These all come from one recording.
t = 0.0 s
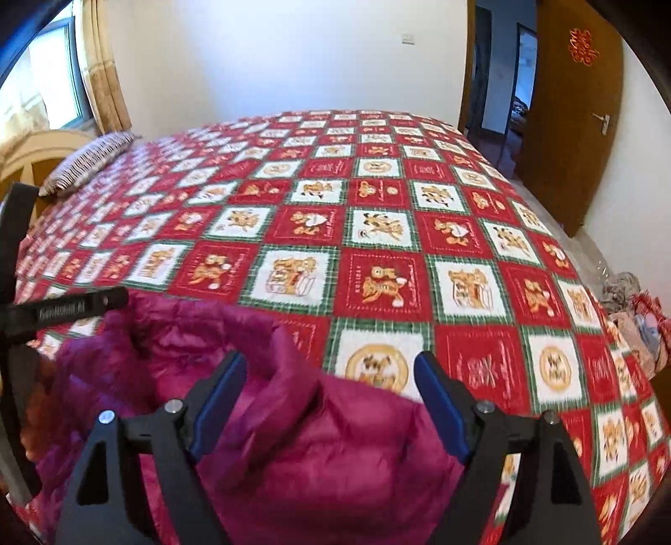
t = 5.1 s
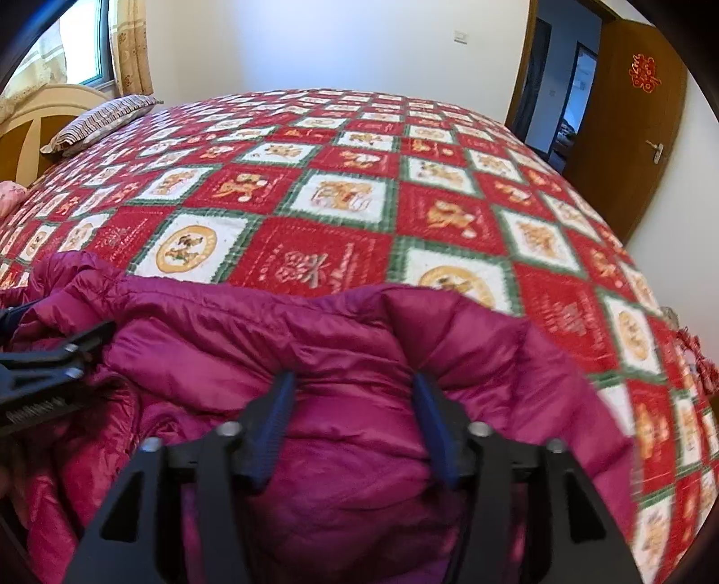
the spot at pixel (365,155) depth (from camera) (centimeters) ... 29.6
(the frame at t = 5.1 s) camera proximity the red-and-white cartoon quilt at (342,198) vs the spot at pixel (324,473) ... spot at pixel (324,473)
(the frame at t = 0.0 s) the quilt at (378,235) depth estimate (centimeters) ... 30.8
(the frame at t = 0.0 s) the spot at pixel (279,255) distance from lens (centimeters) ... 29.1
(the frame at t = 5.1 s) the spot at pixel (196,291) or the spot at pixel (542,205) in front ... spot at pixel (196,291)
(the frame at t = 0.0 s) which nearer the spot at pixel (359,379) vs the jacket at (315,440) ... jacket at (315,440)
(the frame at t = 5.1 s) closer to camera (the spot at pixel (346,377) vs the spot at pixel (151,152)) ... spot at pixel (346,377)
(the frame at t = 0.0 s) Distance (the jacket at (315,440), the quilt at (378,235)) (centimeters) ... 24.1
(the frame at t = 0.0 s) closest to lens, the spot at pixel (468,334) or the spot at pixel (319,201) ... spot at pixel (468,334)
